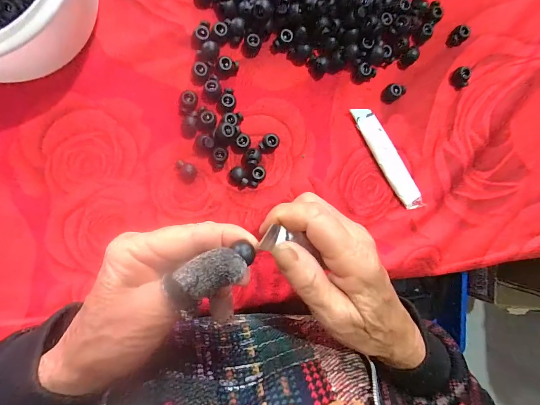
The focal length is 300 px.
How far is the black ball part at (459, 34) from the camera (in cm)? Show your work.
Opposite edges: (447, 46), (468, 26)
Real span ≈ 2.9 cm
Span in the image = sqrt((468 - 447)^2 + (46 - 26)^2) = 29 px
Distance = focal length * real span / span in the image = 300 * 2.9 / 29 = 30.0 cm
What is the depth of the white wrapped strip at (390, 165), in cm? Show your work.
Opposite edges: (359, 108), (416, 208)
Real span ≈ 11.0 cm
Span in the image = sqrt((416 - 359)^2 + (208 - 108)^2) = 115 px
Distance = focal length * real span / span in the image = 300 * 11.0 / 115 = 28.7 cm
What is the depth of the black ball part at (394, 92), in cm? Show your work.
Opposite edges: (381, 100), (402, 85)
Real span ≈ 2.5 cm
Span in the image = sqrt((402 - 381)^2 + (100 - 85)^2) = 26 px
Distance = focal length * real span / span in the image = 300 * 2.5 / 26 = 28.8 cm
